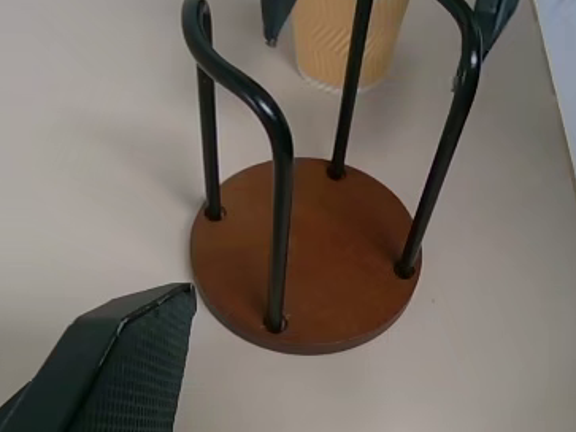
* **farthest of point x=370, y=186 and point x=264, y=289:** point x=370, y=186
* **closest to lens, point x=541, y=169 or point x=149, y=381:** point x=149, y=381
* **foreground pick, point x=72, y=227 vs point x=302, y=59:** point x=72, y=227
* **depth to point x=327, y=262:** 0.277 m
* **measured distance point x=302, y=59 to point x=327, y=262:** 0.122 m
